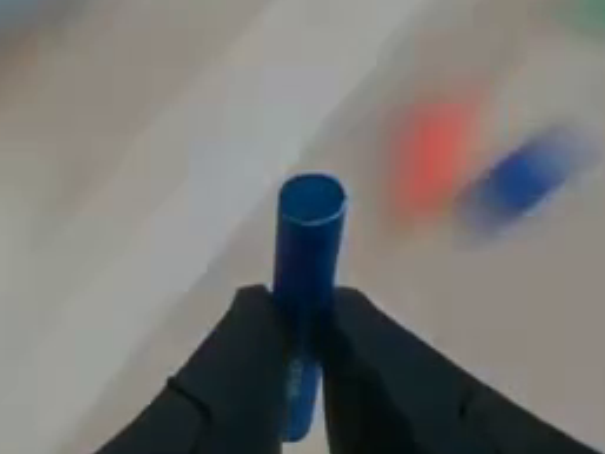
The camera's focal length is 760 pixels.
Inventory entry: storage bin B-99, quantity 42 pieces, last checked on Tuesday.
Prompt: Of the spot at pixel (x=250, y=64) and the short blue stick at (x=309, y=227), which is a longer way from the camera? Format: JSON
Response: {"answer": "spot at pixel (x=250, y=64)"}

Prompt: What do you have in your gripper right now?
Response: a blue cylindrical stick

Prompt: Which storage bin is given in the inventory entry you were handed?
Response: The entry gives storage bin B-99.

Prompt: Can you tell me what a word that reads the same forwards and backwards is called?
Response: a palindrome

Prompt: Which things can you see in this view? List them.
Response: dark gripper fingers, blue cylinder, blurry red object, blurry blue object, blurry green patch, pale band, beige surface

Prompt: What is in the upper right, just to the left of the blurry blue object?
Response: a blurry red object

Prompt: From this vantage point, how far off is the spot at pixel (x=213, y=189), in cm? Format: JSON
Response: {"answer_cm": 25.6}

Prompt: distance camera the spot at pixel (x=530, y=31)
Give it in cm. Format: JSON
Response: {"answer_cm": 32.9}

